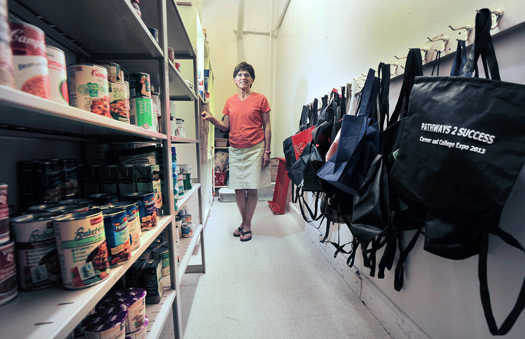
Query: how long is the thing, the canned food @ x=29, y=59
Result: 12.3 cm, roughly.
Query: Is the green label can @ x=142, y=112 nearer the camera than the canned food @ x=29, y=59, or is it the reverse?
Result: The canned food is closer.
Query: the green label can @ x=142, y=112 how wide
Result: Somewhere near 7.3 cm.
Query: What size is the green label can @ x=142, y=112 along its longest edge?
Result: Roughly 10.7 cm at its longest.
